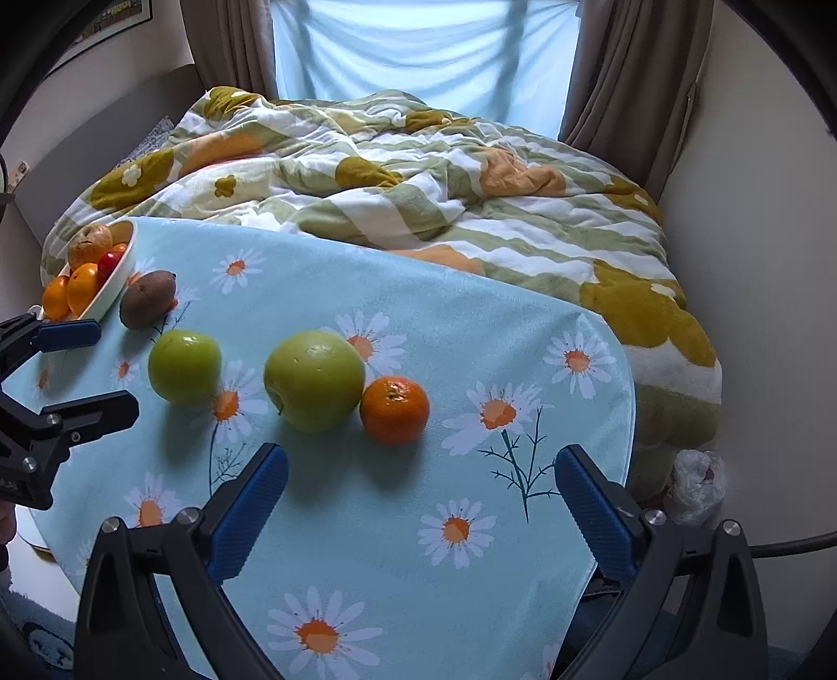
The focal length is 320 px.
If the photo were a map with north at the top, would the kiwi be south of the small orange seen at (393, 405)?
No

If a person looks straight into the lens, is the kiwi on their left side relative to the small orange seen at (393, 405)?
No

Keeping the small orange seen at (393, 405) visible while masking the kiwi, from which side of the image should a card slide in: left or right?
Left

